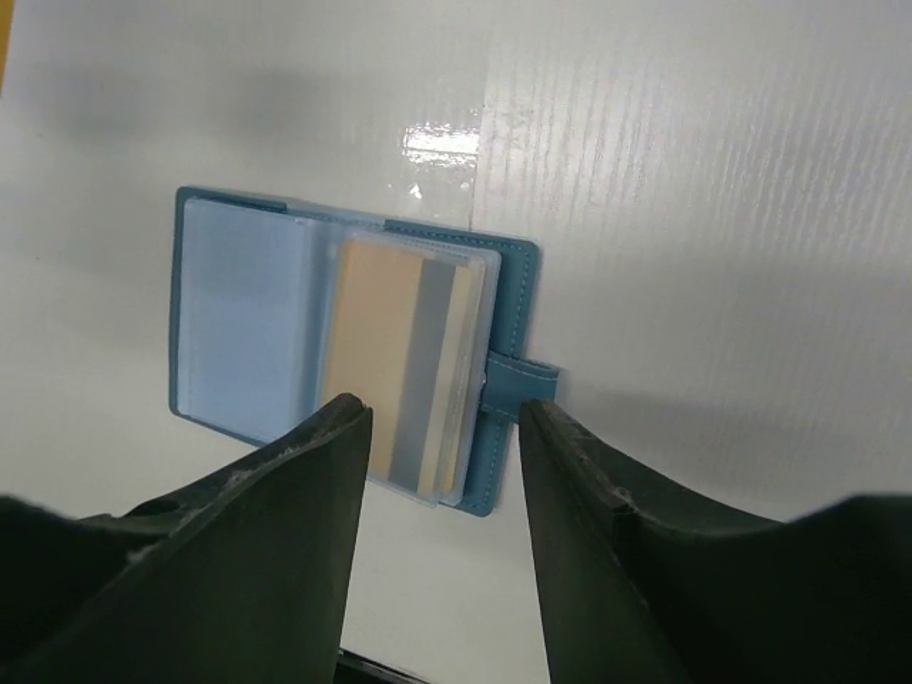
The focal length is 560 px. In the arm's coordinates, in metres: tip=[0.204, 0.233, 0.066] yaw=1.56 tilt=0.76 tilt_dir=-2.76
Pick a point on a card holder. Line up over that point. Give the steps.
Card holder: pixel (305, 302)
Where the gripper would land: (494, 366)
Error right in the picture ≈ -0.076 m
Error up in the picture ≈ 0.019 m
Picture right, in the arm's axes = (cos(yaw), sin(yaw)) = (cos(1.56), sin(1.56)) = (0.011, 1.000)
Picture up, in the arm's axes = (-sin(yaw), cos(yaw)) = (-1.000, 0.011)
Move = error right × picture right + error up × picture up = -0.076 × (0.011, 1.000) + 0.019 × (-1.000, 0.011) = (-0.020, -0.076) m
New position = tip + move = (0.204, 0.233) + (-0.020, -0.076) = (0.184, 0.157) m
Distance to move = √((-0.020)² + (-0.076)²) = 0.079 m
Lined up already (within 0.02 m)? 0.079 ≥ 0.02, so no
